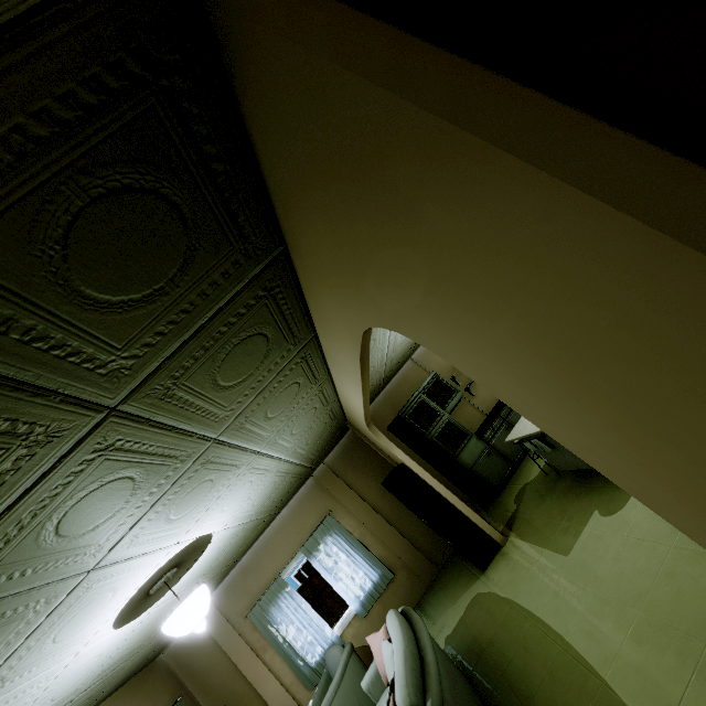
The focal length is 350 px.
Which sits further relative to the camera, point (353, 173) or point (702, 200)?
point (353, 173)

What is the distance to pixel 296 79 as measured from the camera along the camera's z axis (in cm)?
80

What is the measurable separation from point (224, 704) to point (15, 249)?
307 inches

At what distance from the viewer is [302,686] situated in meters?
5.76

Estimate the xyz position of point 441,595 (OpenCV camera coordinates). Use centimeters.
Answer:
(136, 369, 539)

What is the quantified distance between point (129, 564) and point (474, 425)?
611 centimetres

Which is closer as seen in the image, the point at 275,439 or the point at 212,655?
the point at 275,439

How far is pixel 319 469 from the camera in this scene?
22.6 ft

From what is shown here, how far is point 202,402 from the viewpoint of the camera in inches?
75.4

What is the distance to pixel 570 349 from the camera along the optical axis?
2.82ft

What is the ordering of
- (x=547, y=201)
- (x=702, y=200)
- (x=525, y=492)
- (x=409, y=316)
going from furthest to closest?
(x=525, y=492) → (x=409, y=316) → (x=547, y=201) → (x=702, y=200)

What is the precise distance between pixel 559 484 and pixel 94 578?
484 cm

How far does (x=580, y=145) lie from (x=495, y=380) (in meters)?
0.85

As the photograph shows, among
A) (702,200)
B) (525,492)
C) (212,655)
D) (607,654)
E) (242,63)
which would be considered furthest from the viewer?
(212,655)

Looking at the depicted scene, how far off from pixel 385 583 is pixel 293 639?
1769 mm

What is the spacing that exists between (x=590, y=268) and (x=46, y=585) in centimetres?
270

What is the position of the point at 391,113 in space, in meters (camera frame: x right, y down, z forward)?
(0.08, -0.47, 0.70)

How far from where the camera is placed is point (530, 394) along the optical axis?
1.16m

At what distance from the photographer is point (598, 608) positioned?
8.63ft

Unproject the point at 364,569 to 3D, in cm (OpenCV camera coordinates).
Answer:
(21, 385, 626)

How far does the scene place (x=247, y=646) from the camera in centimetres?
595

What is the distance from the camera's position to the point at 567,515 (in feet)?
12.6

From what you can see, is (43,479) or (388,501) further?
(388,501)
